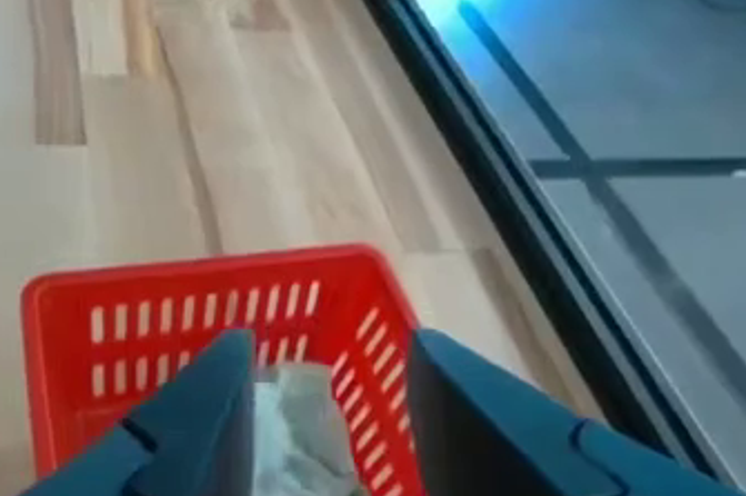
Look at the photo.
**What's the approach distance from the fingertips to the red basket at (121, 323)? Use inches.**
4.1in

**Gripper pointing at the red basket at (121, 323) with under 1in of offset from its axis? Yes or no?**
no

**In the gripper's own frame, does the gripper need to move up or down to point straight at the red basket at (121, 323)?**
down

